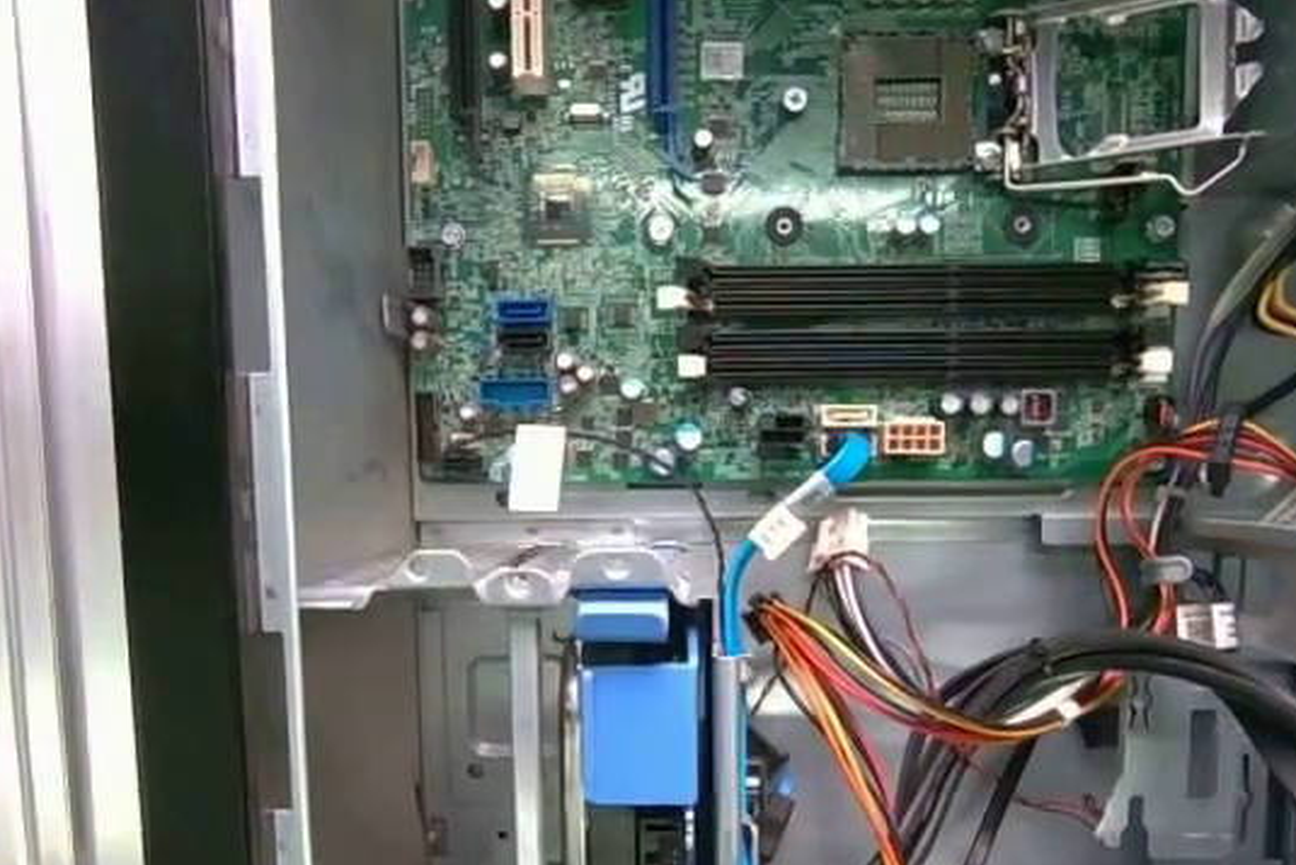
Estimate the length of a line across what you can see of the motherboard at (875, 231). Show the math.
Physical size ≈ 24.5 cm
Edges: (408, 231), (1178, 231)
Apparent size = 1178 - 408 = 770 px
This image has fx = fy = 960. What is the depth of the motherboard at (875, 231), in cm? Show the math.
Distance from the camera = focal length * physical size / apparent size = 960 * 24.5 / 770 = 30.5 cm
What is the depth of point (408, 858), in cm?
30.2
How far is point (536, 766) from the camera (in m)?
0.18
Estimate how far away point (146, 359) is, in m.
0.16
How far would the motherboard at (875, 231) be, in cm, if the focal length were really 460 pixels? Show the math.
Distance from the camera = focal length * physical size / apparent size = 460 * 24.5 / 770 = 14.6 cm
